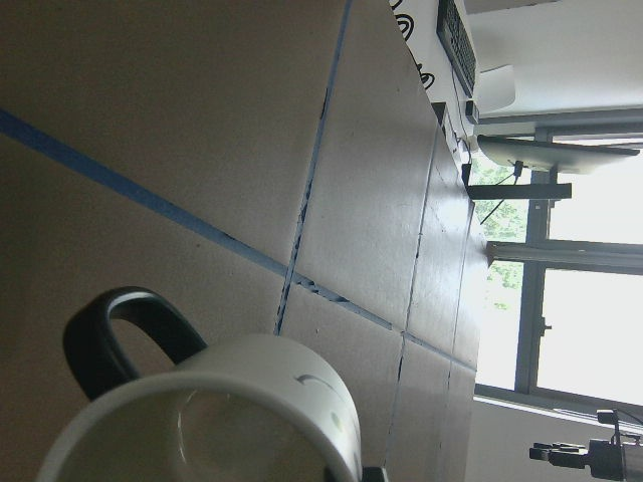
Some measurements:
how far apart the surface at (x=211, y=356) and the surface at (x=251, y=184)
250 millimetres

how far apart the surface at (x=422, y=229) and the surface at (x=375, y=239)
215 millimetres

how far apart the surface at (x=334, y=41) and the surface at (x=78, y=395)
400 millimetres

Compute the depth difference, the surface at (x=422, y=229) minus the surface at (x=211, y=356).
664 millimetres

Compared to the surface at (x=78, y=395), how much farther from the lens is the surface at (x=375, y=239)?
366 millimetres

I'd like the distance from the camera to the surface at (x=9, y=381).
222 millimetres

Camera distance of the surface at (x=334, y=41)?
485 millimetres

